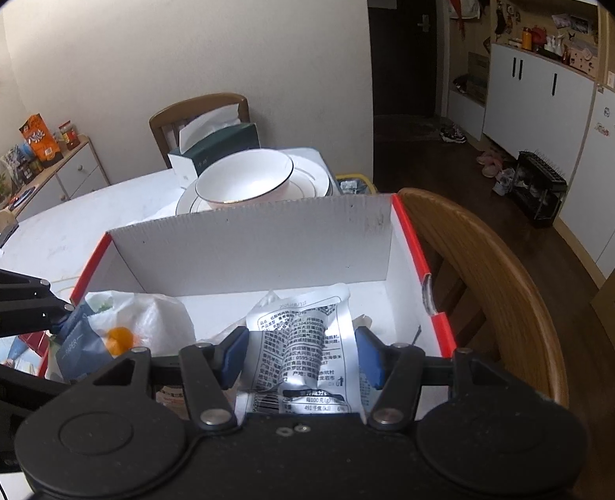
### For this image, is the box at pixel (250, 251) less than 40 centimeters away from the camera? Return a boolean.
true

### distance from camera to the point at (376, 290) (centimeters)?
29.1 centimeters

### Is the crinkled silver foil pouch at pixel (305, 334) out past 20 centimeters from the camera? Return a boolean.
false

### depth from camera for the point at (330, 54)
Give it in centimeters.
96.1 centimeters

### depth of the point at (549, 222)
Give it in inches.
53.3 inches

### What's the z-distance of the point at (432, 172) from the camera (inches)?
74.1 inches

